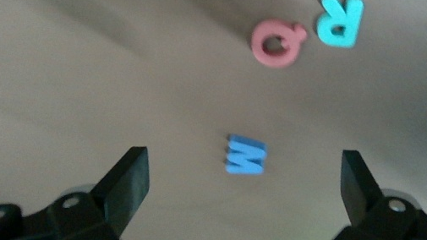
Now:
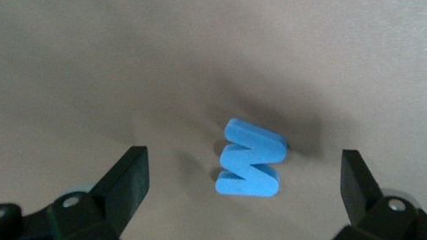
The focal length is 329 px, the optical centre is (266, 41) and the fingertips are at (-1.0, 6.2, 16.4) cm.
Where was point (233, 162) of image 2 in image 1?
[235, 158]
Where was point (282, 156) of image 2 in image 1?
[265, 156]
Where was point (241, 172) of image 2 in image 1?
[240, 163]
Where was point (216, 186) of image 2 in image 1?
[225, 169]
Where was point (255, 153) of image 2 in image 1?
[248, 155]
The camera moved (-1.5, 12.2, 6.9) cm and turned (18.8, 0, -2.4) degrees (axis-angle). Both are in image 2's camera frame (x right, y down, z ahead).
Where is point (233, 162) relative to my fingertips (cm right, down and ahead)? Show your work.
In image 1: (235, 158)
Lens distortion: small
Corrected for the turn = (235, 158) rotated by (-18.8, 0, 2.4) degrees = (220, 300)
Shift in y = 300 - 162 = 138 px
Pixels from centre = 300 - 41 = 259 px
Depth = (focal length * move down - pixels from centre * move ahead) / shift = (329 * 12.2 - 259 * 6.9) / 138 = (4013.8 - 1787.1) / 138 = 2226.7 / 138 = 16.1 cm
Right of the camera = (x - centre x) * depth / focal length = (233 - 266) * 16.1 / 329 = -1.6 cm
Down from the camera = (y - centre y) * depth / focal length = (162 - 41) * 16.1 / 329 = 5.9 cm
From the fingertips = (right, down, depth) - fingertips = (-1.6, 5.9, 16.1) - (-1.0, 6.2, 16.4) = (-0.6, -0.3, -0.3) cm
Would the fingertips close on that exact spot? yes
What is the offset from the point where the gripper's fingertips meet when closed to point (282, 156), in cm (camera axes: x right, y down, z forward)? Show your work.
In image 1: (265, 156)
Lens distortion: small
Corrected for the turn = (265, 156) rotated by (-18.8, 0, 2.4) degrees = (256, 298)
Shift in y = 298 - 156 = 142 px
Pixels from centre = 298 - 41 = 257 px
Depth = (focal length * move down - pixels from centre * move ahead) / shift = (329 * 12.2 - 257 * 6.9) / 142 = (4013.8 - 1773.3) / 142 = 2240.5 / 142 = 15.8 cm
Right of the camera = (x - centre x) * depth / focal length = (282 - 266) * 15.8 / 329 = 0.8 cm
Down from the camera = (y - centre y) * depth / focal length = (156 - 41) * 15.8 / 329 = 5.5 cm
From the fingertips = (right, down, depth) - fingertips = (0.8, 5.5, 15.8) - (-1.0, 6.2, 16.4) = (1.8, -0.7, -0.6) cm
Would the fingertips close on that exact spot? yes
